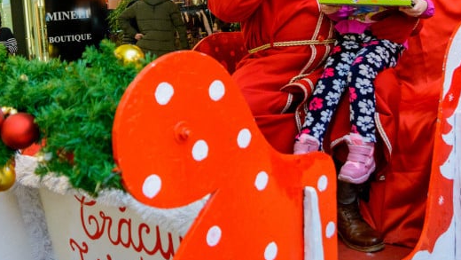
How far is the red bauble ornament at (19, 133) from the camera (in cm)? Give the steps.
Opposite edges: (0, 132), (38, 132)
Real size ≈ 6.2 cm
Size in pixels = 38 - 0 = 38 px
Focal length ≈ 570 px
Depth = focal length * real size / size in pixels = 570 * 6.2 / 38 = 93.0 cm
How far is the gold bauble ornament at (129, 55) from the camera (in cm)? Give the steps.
Opposite edges: (114, 53), (143, 54)
Real size ≈ 5.1 cm
Size in pixels = sqrt((143 - 114)^2 + (54 - 53)^2) = 29 px
Depth = focal length * real size / size in pixels = 570 * 5.1 / 29 = 100.2 cm
